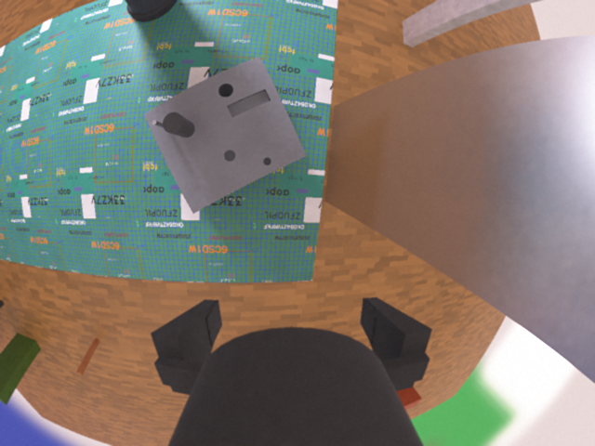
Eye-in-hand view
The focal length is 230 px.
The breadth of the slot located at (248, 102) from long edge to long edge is 0.017 m.
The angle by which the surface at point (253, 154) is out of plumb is 90 degrees.
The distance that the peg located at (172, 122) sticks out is 0.062 m.
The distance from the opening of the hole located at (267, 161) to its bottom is 0.009 m.
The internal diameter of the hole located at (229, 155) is 0.014 m.
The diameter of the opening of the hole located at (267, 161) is 0.010 m.
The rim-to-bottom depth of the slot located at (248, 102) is 0.009 m.
